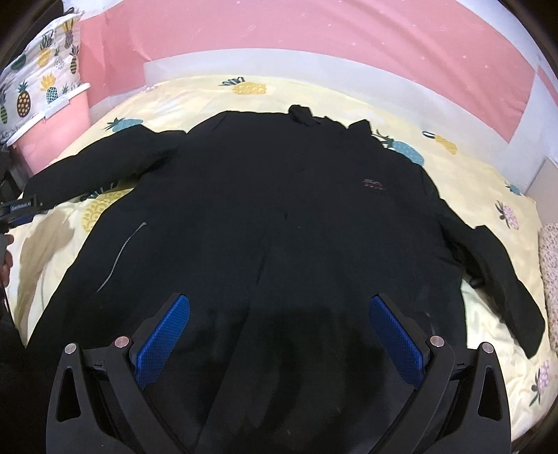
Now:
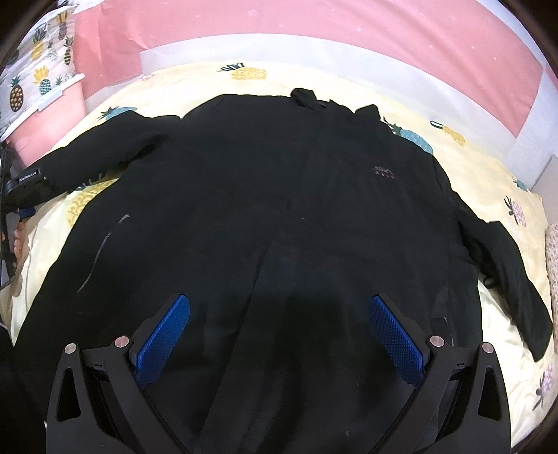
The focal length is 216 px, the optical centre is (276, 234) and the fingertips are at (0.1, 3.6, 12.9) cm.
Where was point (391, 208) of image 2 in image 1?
[378, 217]
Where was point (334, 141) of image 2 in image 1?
[327, 157]
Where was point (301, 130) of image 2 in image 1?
[297, 147]
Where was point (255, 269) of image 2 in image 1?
[256, 272]
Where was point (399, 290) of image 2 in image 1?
[384, 289]
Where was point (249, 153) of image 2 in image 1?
[251, 170]
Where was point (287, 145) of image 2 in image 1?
[284, 162]
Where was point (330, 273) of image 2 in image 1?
[322, 276]
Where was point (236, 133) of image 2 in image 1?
[238, 150]
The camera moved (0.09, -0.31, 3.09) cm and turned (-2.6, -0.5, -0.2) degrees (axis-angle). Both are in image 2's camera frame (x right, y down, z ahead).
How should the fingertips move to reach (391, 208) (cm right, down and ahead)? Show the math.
Match in image 1: (378, 217)
Lens distortion: too large to triangulate
Depth by eye ≈ 21.6 cm
Right of the camera ≈ 12.9 cm
Down from the camera ≈ -2.9 cm
From the fingertips = (right, down, depth) - fingertips = (12.9, -2.9, 21.6) - (0.1, 3.6, 12.9) = (12.8, -6.5, 8.7) cm
Between the fingers? no
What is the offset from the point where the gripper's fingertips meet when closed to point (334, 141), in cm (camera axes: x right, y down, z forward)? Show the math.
Match in image 1: (327, 157)
Lens distortion: small
With the camera's turn undone = (327, 157) rotated by (2.6, 0.5, 0.2) degrees = (330, 146)
Disparity in y = 146 - 141 = 5 px, too small to triangulate
Depth by eye ≈ 28.4 cm
Right of the camera ≈ 8.3 cm
Down from the camera ≈ -13.5 cm
From the fingertips = (right, down, depth) - fingertips = (8.3, -13.5, 28.4) - (0.1, 3.6, 12.9) = (8.2, -17.1, 15.5) cm
Between the fingers? no
